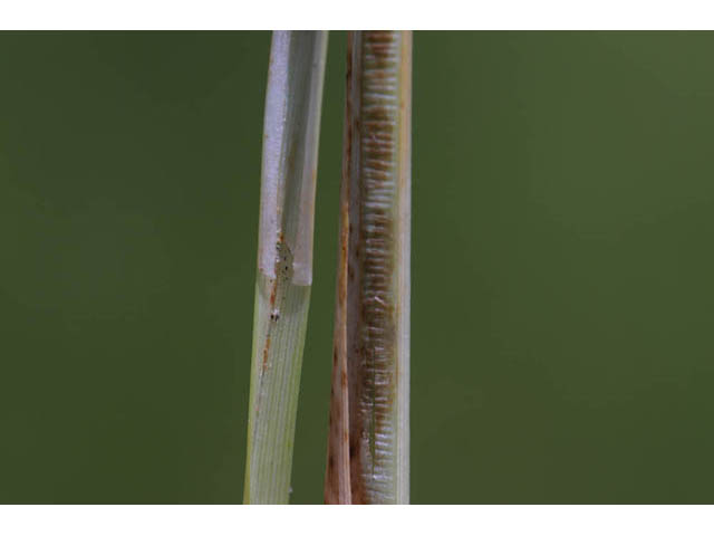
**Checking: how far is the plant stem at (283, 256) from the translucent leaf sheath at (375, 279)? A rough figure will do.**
6mm

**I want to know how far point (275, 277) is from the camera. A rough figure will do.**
73mm

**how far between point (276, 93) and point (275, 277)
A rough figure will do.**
13mm

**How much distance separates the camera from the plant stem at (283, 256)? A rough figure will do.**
72mm

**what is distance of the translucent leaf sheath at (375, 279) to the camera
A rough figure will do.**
72mm

